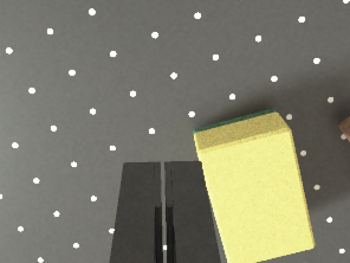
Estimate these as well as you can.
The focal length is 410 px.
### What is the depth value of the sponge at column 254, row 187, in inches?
About 11.1 in.

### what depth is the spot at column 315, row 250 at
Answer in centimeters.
About 35.1 cm.

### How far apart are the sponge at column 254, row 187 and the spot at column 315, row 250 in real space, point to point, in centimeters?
About 10.7 cm.

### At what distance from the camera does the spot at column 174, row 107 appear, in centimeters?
About 29.6 cm.

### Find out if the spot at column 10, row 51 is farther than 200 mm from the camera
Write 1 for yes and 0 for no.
1

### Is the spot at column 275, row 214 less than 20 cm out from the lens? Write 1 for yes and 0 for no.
0

